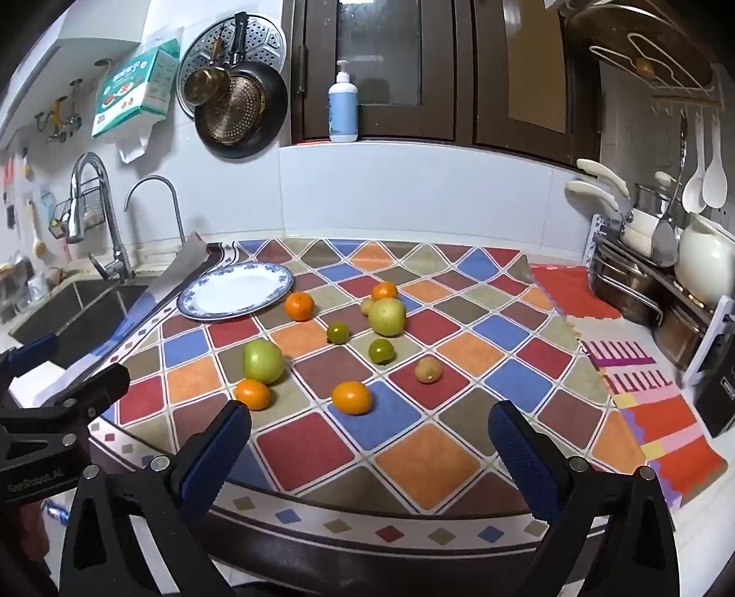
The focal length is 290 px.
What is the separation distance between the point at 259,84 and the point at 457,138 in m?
0.429

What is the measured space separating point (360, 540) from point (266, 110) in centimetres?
64.8

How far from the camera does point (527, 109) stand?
48.5 centimetres

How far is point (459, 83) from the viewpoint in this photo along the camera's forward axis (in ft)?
1.582

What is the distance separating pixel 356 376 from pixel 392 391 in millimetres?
44

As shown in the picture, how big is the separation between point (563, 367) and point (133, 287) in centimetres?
91.4

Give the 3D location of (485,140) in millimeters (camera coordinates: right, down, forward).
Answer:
(260, -356, 538)

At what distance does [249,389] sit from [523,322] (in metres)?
0.391

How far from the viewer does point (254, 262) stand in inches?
22.54

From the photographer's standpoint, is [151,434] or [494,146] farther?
[494,146]

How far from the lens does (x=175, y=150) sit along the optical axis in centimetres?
52.9

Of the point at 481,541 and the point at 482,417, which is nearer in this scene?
the point at 481,541

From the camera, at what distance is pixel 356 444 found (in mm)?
231

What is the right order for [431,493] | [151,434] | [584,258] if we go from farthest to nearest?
[584,258] > [151,434] > [431,493]

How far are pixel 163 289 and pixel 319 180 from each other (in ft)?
1.312

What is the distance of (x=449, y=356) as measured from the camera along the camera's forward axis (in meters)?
0.336

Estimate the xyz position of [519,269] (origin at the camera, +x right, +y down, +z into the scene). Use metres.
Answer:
(0.318, -0.065, 0.546)

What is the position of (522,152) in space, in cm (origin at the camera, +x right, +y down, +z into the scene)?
(35.4, -34.3, 53.6)

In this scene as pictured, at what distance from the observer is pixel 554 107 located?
1.534 feet

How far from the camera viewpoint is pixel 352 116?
0.503 meters

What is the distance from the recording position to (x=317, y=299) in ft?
1.503

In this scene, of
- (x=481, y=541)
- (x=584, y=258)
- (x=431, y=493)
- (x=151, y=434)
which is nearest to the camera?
(x=481, y=541)

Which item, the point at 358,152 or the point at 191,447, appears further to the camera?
the point at 358,152
